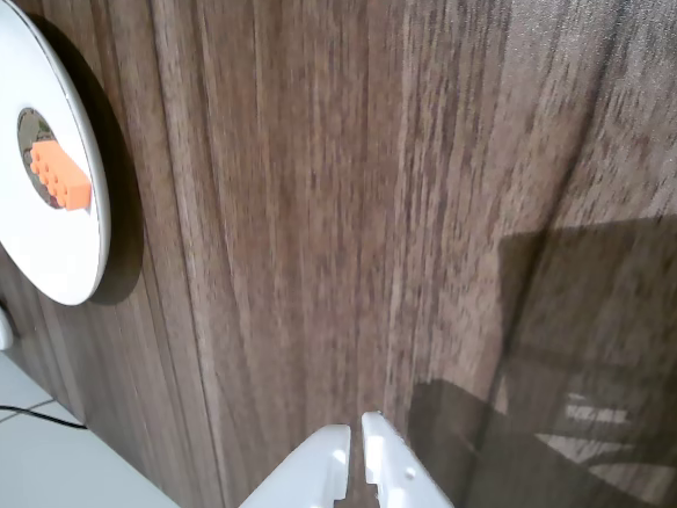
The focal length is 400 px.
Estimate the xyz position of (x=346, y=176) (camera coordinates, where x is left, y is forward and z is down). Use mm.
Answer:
(-2, 129, -24)

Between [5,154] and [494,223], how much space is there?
299mm

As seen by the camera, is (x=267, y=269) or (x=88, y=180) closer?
(x=267, y=269)

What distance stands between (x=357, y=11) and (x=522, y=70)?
46 mm

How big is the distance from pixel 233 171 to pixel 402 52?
0.251 feet

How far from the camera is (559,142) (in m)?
0.10

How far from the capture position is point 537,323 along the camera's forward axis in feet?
0.36

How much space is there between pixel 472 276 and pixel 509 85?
0.158 ft

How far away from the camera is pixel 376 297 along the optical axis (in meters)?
0.14

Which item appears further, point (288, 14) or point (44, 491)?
point (44, 491)

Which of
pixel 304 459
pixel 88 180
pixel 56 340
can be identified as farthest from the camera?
pixel 56 340

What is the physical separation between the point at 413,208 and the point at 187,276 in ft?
0.41

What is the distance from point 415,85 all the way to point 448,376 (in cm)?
8.6

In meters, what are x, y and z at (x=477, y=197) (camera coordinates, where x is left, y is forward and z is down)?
(-0.036, 0.109, -0.015)

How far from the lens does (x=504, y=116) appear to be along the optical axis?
100mm

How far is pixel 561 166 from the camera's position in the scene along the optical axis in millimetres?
97

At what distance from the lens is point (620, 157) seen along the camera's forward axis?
0.297 ft

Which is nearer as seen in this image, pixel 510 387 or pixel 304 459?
pixel 304 459

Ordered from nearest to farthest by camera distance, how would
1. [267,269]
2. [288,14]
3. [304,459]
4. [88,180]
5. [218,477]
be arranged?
[304,459], [288,14], [267,269], [88,180], [218,477]

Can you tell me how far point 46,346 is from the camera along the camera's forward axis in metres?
0.36

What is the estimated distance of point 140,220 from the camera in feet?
0.67

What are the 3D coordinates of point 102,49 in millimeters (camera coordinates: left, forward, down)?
(105, 180, -91)

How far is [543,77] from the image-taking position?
0.09 m
